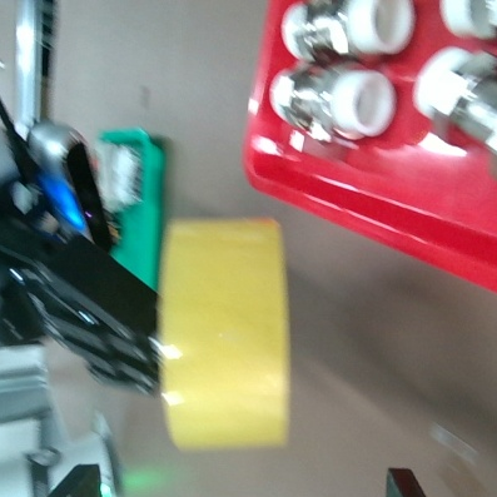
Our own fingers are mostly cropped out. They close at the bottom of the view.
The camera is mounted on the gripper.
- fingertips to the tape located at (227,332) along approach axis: 4.6 cm
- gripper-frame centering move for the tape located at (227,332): left 1.1 cm / up 4.2 cm
